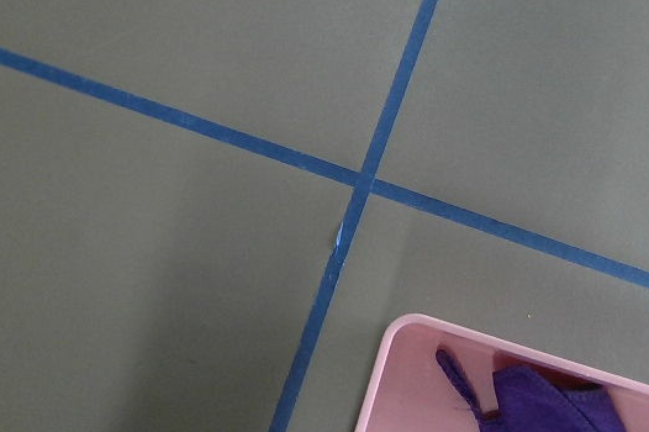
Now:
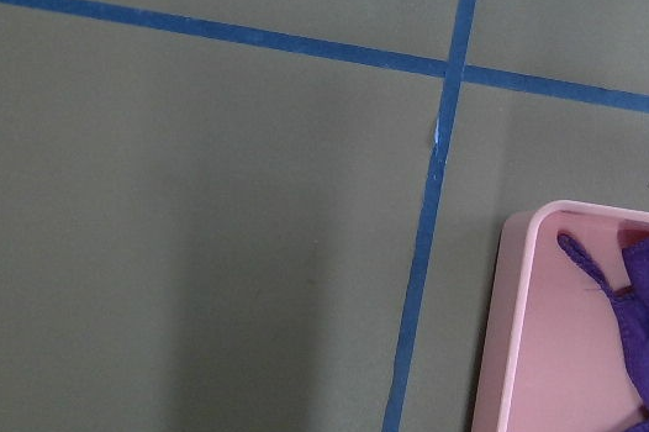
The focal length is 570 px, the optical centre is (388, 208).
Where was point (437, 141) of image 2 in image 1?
[338, 243]
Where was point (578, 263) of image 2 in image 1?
[452, 380]
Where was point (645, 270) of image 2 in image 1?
[512, 397]
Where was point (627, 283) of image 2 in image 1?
[495, 407]
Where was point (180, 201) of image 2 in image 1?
[80, 261]
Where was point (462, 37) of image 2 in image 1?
[376, 154]
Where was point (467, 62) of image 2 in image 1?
[377, 176]
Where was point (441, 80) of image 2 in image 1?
[351, 189]
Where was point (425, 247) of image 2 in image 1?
[309, 342]
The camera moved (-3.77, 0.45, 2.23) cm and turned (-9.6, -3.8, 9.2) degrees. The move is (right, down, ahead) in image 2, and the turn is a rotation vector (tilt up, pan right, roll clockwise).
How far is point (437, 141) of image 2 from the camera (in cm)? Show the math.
In image 1: (338, 243)
Lens distortion: small
With the camera's turn undone = (338, 243) rotated by (9.6, 3.8, -9.2) degrees = (374, 152)
Shift in x = 374 - 437 = -63 px
Pixels from centre = 374 - 388 = -14 px
Depth = (focal length * move right - pixels from centre * move ahead) / shift = (570 * (-3.77) - (-14) * 2.23) / (-63) = (-2148.9 - (-31.22)) / (-63) = -2117.68 / (-63) = 33.6 cm
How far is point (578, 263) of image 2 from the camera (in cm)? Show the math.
In image 1: (452, 380)
Lens distortion: small
With the camera's turn undone = (452, 380) rotated by (9.6, 3.8, -9.2) degrees = (506, 267)
Shift in x = 506 - 578 = -72 px
Pixels from centre = 506 - 388 = 118 px
Depth = (focal length * move right - pixels from centre * move ahead) / shift = (570 * (-3.77) - 118 * 2.23) / (-72) = (-2148.9 - 263.14) / (-72) = -2412.04 / (-72) = 33.5 cm
